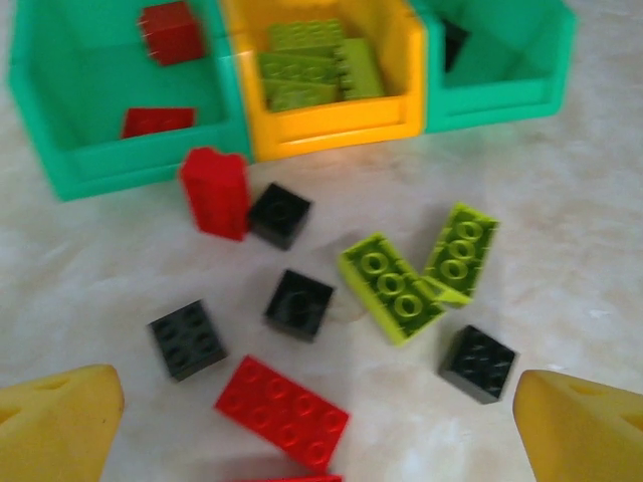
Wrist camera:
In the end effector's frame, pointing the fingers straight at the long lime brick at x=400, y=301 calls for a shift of 49 mm right and 61 mm down.
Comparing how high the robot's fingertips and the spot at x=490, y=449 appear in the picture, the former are higher.
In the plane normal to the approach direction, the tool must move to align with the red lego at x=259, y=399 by 29 mm left and 85 mm down.
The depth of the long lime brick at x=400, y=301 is 234 mm.
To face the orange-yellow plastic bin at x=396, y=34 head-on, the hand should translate 53 mm right and 83 mm up.
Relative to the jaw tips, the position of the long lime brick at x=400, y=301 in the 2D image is higher.
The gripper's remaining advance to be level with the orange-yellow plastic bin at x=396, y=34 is 235 mm.
